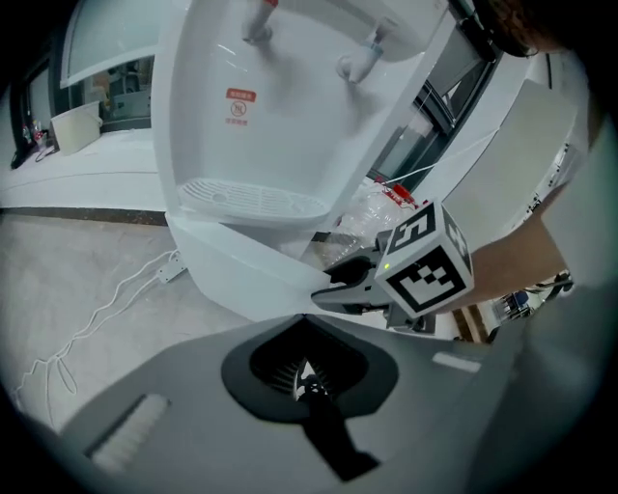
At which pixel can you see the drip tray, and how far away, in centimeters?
[254,201], 19.8 centimeters

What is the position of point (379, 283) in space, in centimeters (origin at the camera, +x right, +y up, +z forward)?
(6.1, -3.2, 11.0)

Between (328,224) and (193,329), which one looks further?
(193,329)

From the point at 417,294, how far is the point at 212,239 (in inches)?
9.98

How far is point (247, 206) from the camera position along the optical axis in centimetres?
18.9

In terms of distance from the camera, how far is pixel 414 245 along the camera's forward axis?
91 mm

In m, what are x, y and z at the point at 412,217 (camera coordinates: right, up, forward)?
(0.102, 0.025, 0.118)

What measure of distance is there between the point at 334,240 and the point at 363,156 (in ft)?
2.310

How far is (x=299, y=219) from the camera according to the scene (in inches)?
8.63

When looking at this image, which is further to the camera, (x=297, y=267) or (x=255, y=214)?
(x=297, y=267)

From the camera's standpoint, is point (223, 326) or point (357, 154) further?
point (223, 326)

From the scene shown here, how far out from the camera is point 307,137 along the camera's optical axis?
172 mm

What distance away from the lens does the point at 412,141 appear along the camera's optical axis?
924 millimetres

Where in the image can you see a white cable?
(109, 304)

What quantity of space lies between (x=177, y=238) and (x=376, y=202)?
2.094 feet

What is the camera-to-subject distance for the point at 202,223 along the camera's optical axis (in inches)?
8.05

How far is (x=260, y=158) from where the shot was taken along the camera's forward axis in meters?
0.184

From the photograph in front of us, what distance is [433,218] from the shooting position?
89mm

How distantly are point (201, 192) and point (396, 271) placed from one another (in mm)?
246
